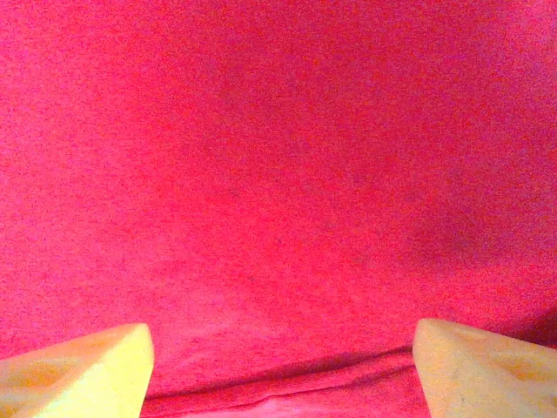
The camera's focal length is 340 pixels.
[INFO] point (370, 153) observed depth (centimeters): 10.0
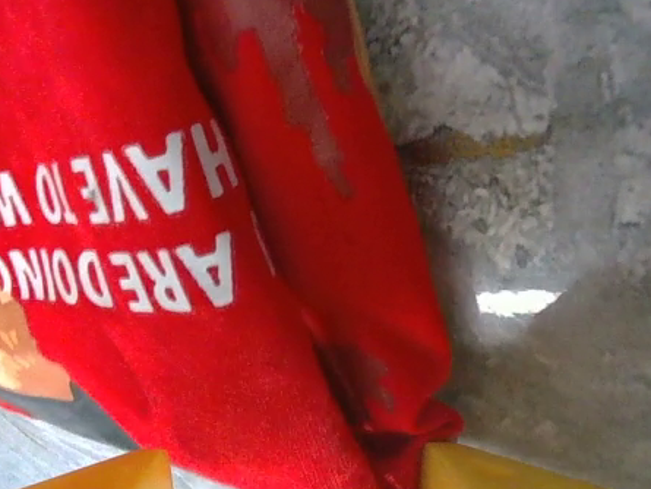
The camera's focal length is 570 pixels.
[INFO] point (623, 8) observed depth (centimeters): 5.9
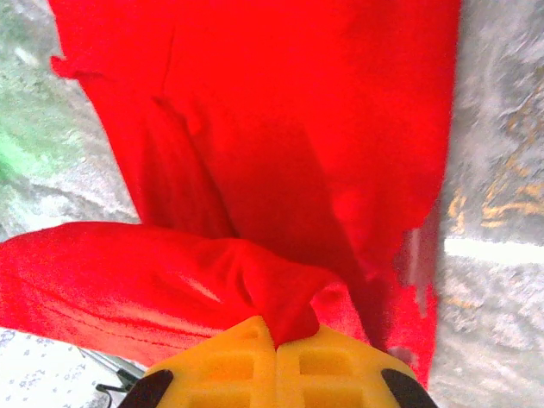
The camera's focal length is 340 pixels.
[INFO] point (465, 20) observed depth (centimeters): 10.7
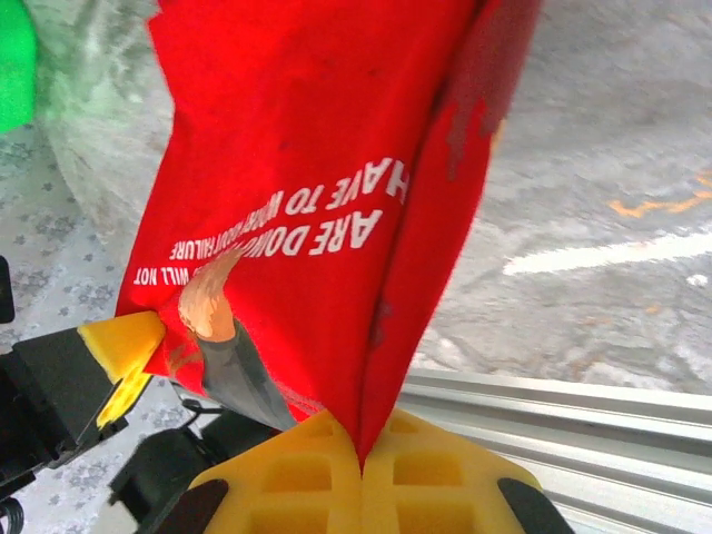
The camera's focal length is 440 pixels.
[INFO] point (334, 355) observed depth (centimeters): 9.5
